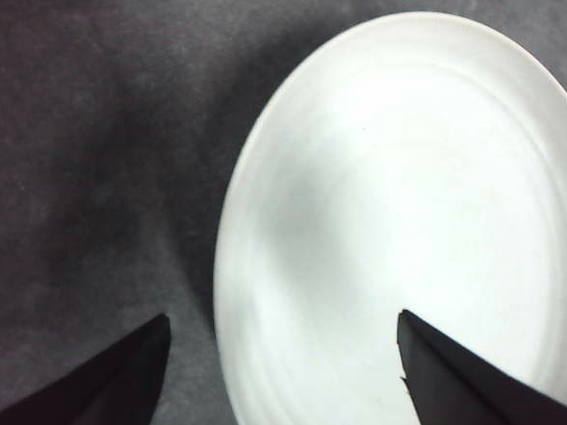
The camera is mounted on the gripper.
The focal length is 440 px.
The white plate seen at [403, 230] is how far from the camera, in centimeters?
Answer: 19.3 cm
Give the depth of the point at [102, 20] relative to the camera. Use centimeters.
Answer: 16.2 cm
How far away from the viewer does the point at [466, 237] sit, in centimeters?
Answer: 20.4 cm
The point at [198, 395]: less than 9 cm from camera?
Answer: No
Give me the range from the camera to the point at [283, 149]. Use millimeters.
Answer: 168 mm
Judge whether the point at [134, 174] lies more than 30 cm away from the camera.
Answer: No
